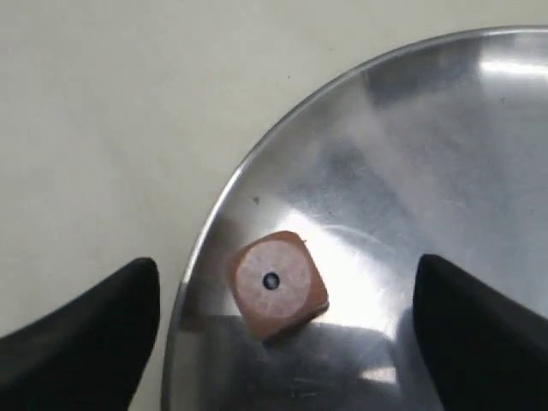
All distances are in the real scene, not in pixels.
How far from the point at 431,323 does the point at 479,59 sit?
0.374 ft

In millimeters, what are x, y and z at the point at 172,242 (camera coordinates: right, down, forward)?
(-40, 22, 168)

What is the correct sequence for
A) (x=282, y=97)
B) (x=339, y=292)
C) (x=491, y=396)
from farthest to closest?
1. (x=282, y=97)
2. (x=339, y=292)
3. (x=491, y=396)

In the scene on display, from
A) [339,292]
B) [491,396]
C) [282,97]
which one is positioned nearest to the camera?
[491,396]

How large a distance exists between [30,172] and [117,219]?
49mm

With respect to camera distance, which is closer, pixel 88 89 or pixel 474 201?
pixel 474 201

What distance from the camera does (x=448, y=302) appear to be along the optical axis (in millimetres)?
100

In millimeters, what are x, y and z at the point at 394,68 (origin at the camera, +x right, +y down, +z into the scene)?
(50, -49, 174)

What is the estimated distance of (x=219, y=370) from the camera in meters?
0.147

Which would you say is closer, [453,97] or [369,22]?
[453,97]

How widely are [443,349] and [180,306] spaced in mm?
91

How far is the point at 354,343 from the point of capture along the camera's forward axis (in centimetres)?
14.7

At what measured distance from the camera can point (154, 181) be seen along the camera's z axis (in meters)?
0.179

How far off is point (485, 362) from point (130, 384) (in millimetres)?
81

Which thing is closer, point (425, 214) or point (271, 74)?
point (425, 214)

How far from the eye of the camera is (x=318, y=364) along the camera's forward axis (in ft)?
0.478

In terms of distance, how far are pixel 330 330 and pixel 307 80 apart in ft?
0.344

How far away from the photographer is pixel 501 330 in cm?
7.7

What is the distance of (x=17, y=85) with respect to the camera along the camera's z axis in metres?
0.205

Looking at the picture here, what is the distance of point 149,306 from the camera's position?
11.7cm

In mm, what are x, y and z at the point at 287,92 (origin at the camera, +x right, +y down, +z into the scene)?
(6, -42, 186)

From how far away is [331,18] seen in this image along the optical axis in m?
0.197

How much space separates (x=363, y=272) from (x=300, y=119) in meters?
0.066
